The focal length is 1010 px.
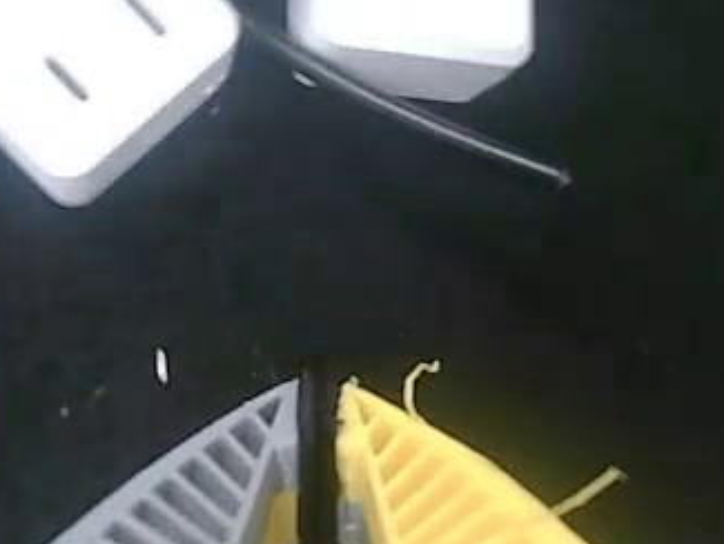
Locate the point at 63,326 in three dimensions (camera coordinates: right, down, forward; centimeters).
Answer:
(-3.9, 0.7, 13.4)

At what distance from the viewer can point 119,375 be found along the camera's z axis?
135 millimetres

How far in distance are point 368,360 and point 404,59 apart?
0.138 feet

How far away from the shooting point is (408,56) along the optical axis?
0.136 m

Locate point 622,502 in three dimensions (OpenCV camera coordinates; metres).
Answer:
(0.039, 0.034, 0.150)

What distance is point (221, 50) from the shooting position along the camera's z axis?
0.126 m

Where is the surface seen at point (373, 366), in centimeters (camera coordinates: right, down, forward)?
(0.2, 1.3, 14.3)

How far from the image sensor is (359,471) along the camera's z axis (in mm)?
121

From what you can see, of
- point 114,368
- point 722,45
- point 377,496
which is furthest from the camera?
point 722,45

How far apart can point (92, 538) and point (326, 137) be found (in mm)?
68

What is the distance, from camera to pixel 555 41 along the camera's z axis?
15.7 cm

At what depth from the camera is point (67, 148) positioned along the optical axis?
0.120 m

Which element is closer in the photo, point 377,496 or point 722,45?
point 377,496

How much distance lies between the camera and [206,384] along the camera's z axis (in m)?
0.137

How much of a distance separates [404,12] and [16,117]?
0.166ft

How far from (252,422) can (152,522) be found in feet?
0.061

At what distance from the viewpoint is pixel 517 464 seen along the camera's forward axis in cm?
14.7

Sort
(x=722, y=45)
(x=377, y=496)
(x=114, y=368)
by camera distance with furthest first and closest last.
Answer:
1. (x=722, y=45)
2. (x=114, y=368)
3. (x=377, y=496)

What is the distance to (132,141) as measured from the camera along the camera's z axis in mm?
124

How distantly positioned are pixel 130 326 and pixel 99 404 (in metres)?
0.011

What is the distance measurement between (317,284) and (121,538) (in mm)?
51

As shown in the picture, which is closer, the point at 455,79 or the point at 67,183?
the point at 67,183

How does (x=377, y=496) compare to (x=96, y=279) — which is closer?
(x=377, y=496)
